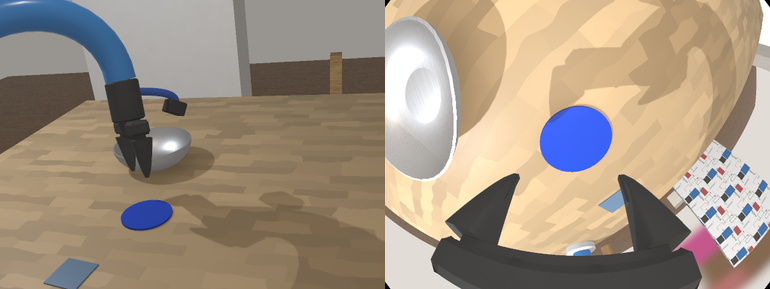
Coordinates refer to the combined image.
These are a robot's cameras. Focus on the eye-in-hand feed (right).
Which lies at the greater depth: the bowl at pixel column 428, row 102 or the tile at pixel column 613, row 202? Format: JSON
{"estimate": "tile"}
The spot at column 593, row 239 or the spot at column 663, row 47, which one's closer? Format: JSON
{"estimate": "spot at column 663, row 47"}
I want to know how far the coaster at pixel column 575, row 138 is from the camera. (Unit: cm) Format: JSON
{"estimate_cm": 17.6}
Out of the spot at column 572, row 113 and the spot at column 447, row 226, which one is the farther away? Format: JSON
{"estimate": "spot at column 447, row 226"}
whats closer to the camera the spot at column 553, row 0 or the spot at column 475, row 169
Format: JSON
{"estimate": "spot at column 553, row 0"}
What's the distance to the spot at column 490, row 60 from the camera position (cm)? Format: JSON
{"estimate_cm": 11.1}
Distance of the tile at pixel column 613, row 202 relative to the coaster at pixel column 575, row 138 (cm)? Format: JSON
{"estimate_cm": 17.3}
